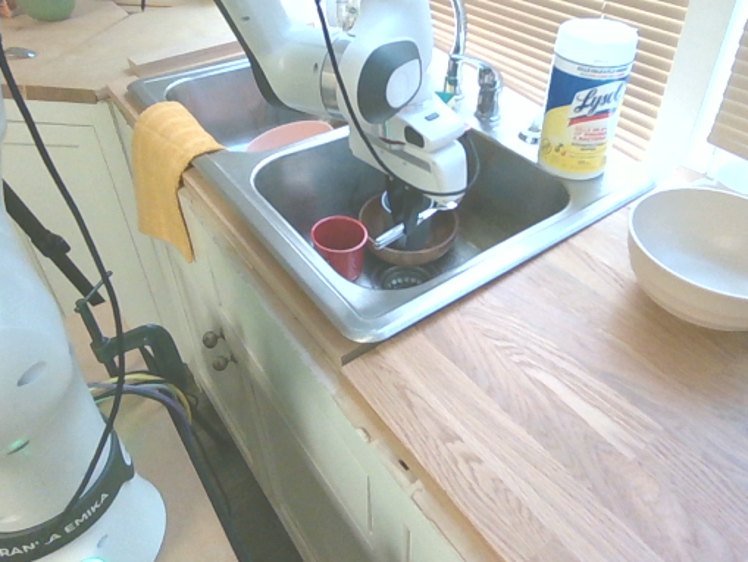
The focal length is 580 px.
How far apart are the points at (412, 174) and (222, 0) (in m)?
0.313
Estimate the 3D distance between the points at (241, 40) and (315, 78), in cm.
8.6
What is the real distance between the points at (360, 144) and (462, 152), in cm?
16.7
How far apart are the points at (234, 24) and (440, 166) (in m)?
0.276
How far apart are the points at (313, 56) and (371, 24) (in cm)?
6.8
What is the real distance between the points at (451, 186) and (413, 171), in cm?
5.9
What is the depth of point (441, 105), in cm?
71.3
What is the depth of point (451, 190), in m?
0.714
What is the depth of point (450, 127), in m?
0.687
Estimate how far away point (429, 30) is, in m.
0.657
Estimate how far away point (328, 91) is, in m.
0.599
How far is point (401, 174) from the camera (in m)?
0.765
